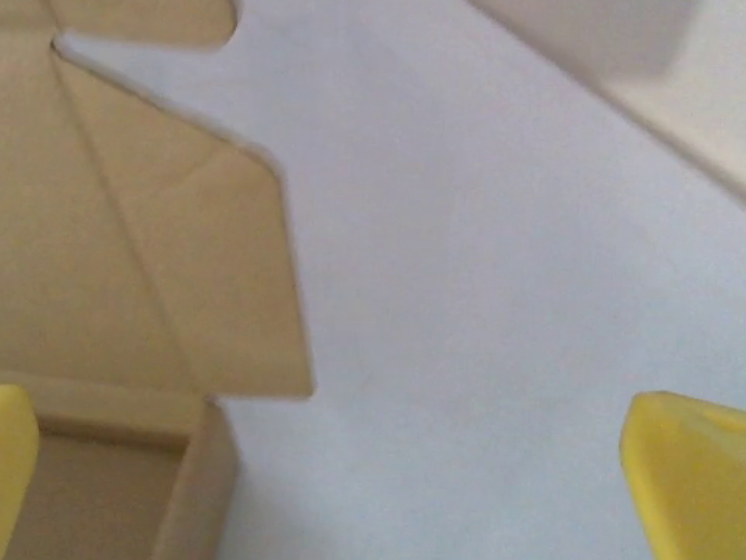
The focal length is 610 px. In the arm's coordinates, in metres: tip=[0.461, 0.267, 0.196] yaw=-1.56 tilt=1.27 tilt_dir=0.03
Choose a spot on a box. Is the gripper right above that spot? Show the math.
Box: at (45, 231)
Where the gripper would land: below the image
Error right in the image: about -0.079 m
Error up in the image: about 0.069 m
Image right, in the arm's axes = (cos(yaw), sin(yaw)) = (cos(-1.56), sin(-1.56)) = (0.011, -1.000)
Image up, in the arm's axes = (-sin(yaw), cos(yaw)) = (1.000, 0.011)
Move = error right * image right + error up * image up = -0.079 * (0.011, -1.000) + 0.069 * (1.000, 0.011) = (0.068, 0.080) m
Target = tip + move = (0.461, 0.267) + (0.068, 0.080) = (0.529, 0.347) m
Distance to move = sqrt(0.068^2 + 0.080^2) = 0.105 m
Lined up (within 0.02 m)? 0.105 >= 0.02, so no
